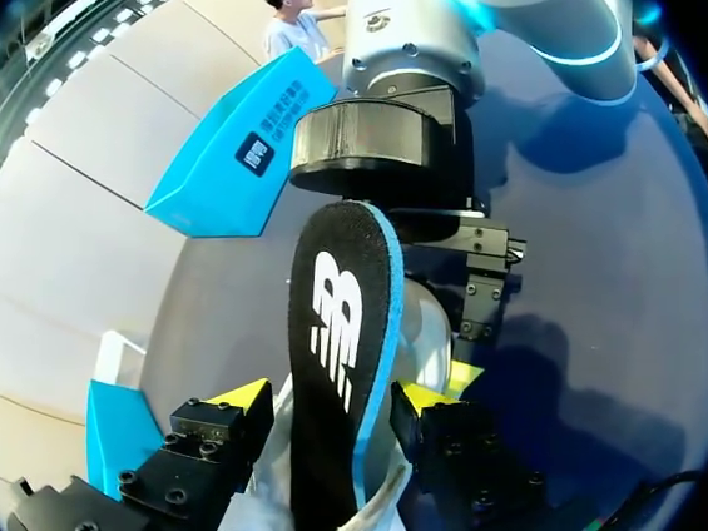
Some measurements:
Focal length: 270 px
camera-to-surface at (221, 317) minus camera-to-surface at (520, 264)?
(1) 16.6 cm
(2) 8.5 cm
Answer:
(1)
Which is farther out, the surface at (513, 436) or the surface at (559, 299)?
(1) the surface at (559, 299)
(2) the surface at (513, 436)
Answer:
(1)
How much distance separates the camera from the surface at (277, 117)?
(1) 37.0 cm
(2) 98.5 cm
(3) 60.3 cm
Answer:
(1)
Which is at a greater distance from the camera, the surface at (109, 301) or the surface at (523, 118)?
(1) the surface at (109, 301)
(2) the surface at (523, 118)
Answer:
(1)
